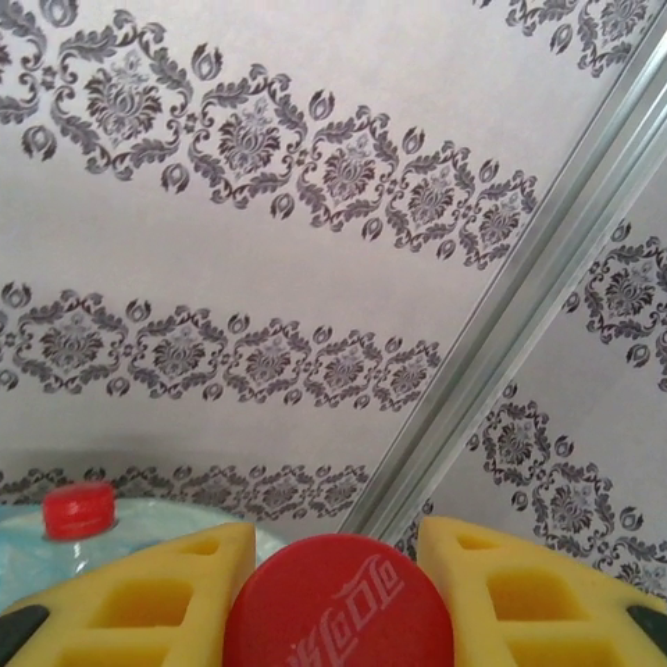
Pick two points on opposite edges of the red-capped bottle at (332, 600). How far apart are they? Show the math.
Real span: about 2.6 cm
Edges: (236, 600), (441, 600)
Span in the image = 441 - 236 = 205 px
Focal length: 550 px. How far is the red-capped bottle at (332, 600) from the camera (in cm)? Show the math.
Depth = focal length * real span / span in the image = 550 * 2.6 / 205 = 7.0 cm
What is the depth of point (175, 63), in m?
0.237
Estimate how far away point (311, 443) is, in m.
0.431
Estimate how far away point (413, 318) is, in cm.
38.8
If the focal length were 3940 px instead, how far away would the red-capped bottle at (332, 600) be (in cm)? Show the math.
Depth = focal length * real span / span in the image = 3940 * 2.6 / 205 = 50.0 cm
